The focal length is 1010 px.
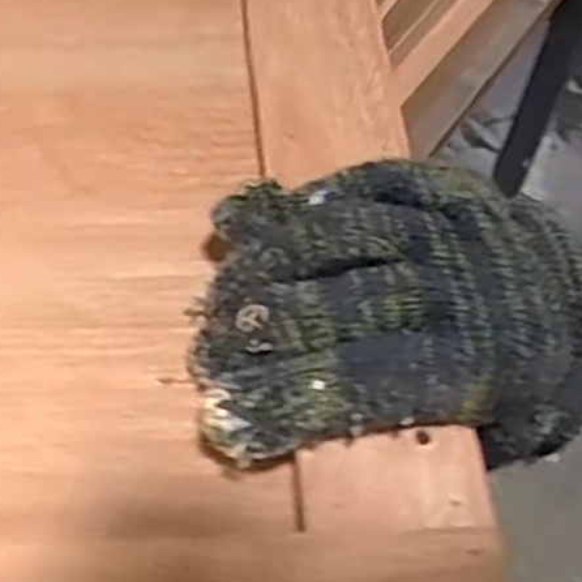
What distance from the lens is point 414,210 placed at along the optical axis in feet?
0.997

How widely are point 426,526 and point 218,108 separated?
0.175m

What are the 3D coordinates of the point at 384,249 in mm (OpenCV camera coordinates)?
(27, -12, 298)

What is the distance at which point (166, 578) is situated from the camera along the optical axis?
264 mm

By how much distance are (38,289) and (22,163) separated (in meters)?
0.056

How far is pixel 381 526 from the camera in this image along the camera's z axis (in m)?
0.278

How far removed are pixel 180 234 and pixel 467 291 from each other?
0.103m

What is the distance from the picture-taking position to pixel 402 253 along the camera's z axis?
0.978ft

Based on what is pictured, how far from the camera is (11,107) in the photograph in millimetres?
367

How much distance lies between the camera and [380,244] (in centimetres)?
29.7

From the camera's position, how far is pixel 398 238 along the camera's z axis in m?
0.297

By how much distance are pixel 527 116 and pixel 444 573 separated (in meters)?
0.959

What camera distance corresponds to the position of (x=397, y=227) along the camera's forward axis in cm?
29.8

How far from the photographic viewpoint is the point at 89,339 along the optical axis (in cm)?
31.6

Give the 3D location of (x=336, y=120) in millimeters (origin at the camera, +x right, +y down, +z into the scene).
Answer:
(16, -60, 359)

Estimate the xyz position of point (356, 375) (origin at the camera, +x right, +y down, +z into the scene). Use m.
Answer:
(0.018, 0.023, 0.278)
